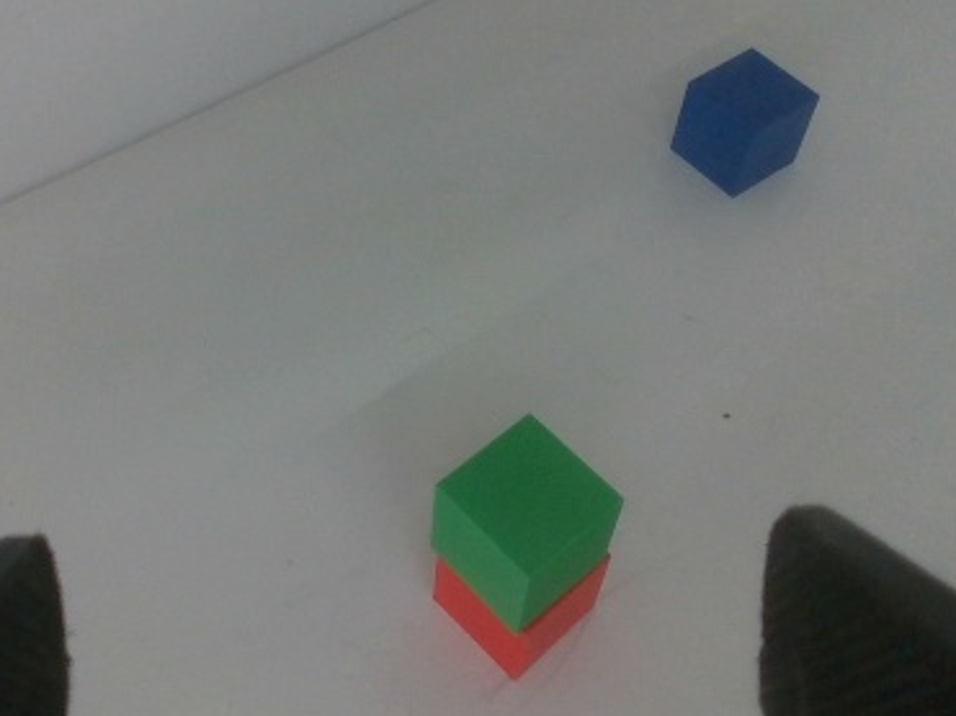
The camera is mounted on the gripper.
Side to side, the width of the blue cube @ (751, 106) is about 7.6 cm.
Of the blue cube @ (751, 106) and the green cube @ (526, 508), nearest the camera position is the green cube.
